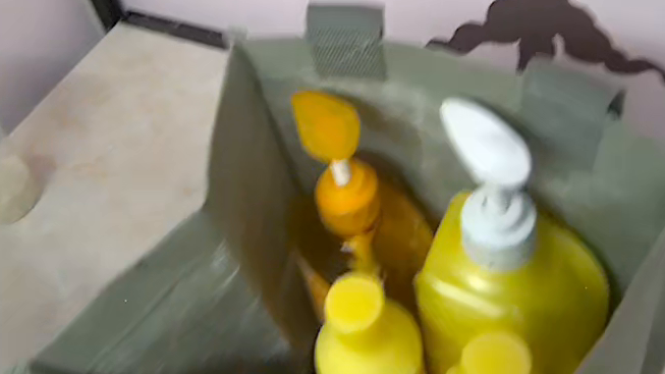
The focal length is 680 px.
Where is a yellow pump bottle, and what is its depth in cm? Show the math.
Location: (514, 274)
Opposite edges: (434, 241), (592, 254)
Size in pixels = sqrt((592 - 434)**2 + (254 - 241)**2) = 159 px
Actual size ~ 8.0 cm
Distance = focal length * actual size / size in pixels = 680 * 8.0 / 159 = 34.2 cm
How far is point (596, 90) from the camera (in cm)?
29.4
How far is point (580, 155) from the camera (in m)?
0.302
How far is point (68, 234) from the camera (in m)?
0.712
